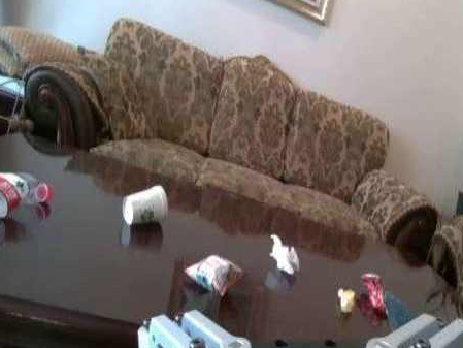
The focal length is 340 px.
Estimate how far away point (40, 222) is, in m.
0.749
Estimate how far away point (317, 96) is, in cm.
247.6
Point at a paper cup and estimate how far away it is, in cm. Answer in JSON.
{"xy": [143, 207], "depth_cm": 87.5}
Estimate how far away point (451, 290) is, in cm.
130.5
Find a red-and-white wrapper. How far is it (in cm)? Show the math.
Pixel: (217, 274)
Opposite edges: (200, 261), (231, 285)
Size in pixels = sqrt((231 - 200)**2 + (285 - 261)**2) = 39 px
Actual size ~ 8.4 cm
Depth = focal length * actual size / size in pixels = 340 * 8.4 / 39 = 73.2 cm
